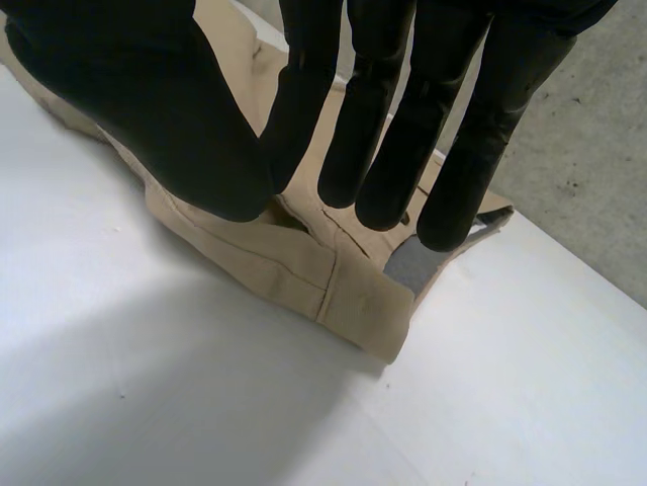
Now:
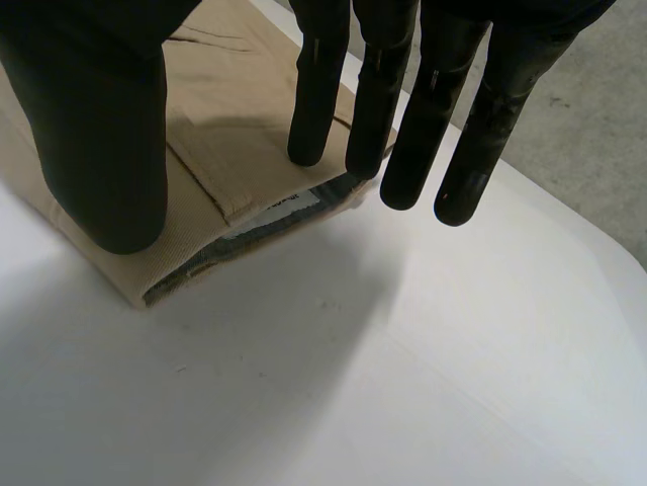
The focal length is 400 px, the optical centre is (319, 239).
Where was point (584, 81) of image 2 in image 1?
out of view
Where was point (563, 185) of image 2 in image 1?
out of view
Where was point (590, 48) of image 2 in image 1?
out of view
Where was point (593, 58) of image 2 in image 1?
out of view
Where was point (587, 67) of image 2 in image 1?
out of view
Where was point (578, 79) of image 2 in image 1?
out of view
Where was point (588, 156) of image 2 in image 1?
out of view
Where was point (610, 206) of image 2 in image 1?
out of view
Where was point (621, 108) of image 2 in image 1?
out of view
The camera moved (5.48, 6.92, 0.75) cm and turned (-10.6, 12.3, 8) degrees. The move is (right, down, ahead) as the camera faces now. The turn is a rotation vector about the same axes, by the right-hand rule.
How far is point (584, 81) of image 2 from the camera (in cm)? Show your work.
Same point in image 1: out of view, so can't triangulate
Depth by eye ≈ 54.6 cm
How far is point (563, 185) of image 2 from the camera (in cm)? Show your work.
Same point in image 1: out of view, so can't triangulate
Depth by eye ≈ 60.9 cm
